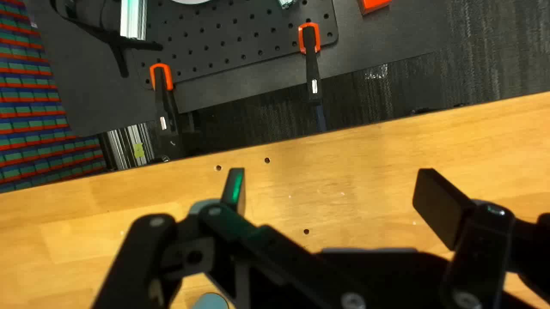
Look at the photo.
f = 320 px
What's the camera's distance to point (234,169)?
0.152 m or so.
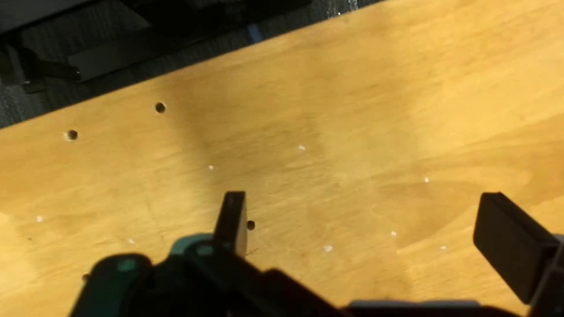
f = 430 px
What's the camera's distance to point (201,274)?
0.104 m or so.
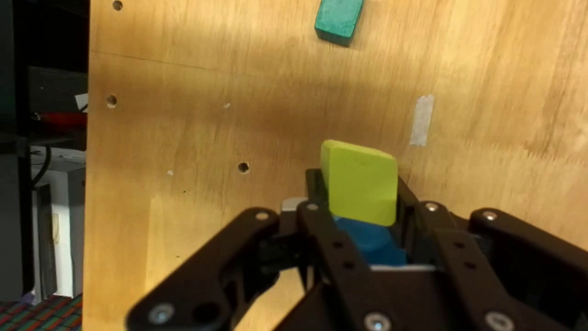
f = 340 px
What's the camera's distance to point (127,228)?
0.331 m or so.
